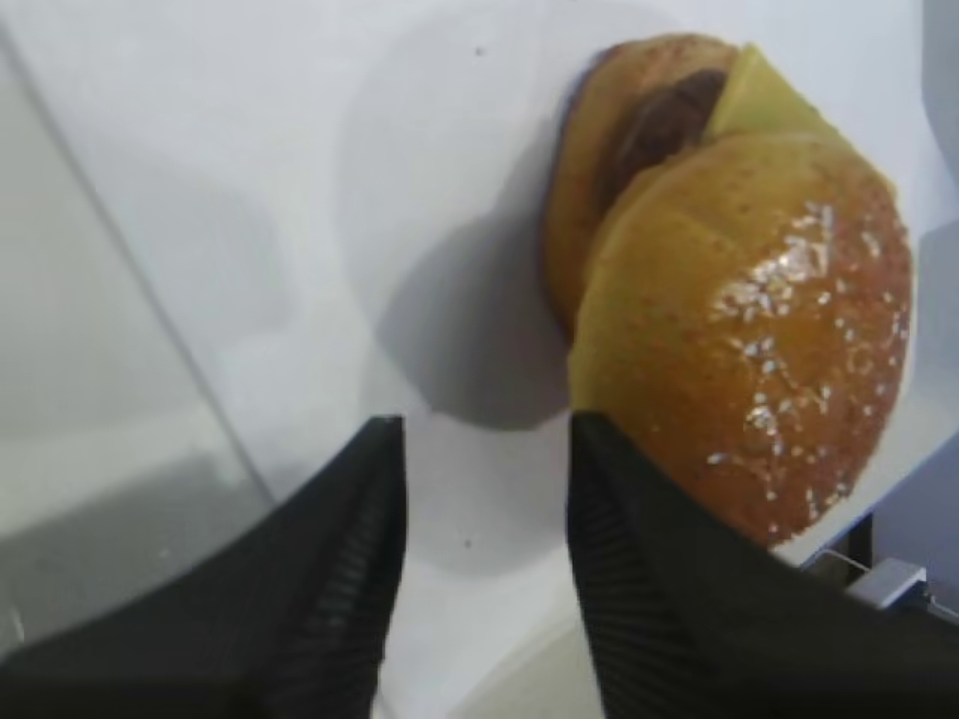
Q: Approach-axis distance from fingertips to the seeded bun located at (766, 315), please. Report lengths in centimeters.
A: 1.5 centimeters.
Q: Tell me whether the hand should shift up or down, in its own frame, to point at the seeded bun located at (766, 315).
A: Up.
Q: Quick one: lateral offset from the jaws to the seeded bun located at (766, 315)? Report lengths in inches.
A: Right: 1.9 inches.
